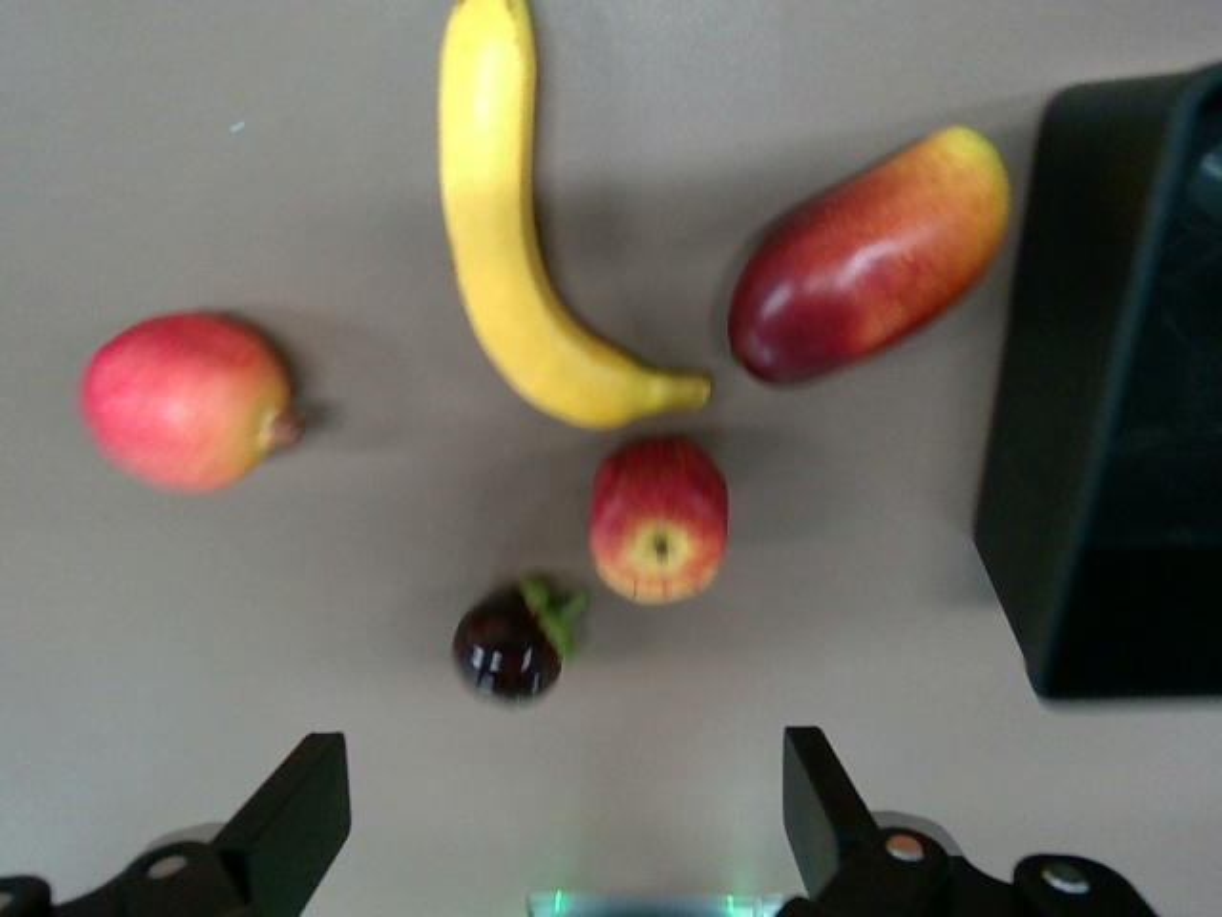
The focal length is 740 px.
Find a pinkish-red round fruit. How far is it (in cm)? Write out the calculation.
Position in the image: (186, 400)
Edge pixels: (149, 320), (231, 484)
Size in pixels = sqrt((231 - 149)^2 + (484 - 320)^2) = 183 px
Actual size ≈ 7.7 cm
Depth = focal length * actual size / size in pixels = 740 * 7.7 / 183 = 31.1 cm
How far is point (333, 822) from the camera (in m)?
0.143
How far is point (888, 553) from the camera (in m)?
0.395
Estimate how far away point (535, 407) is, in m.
0.363
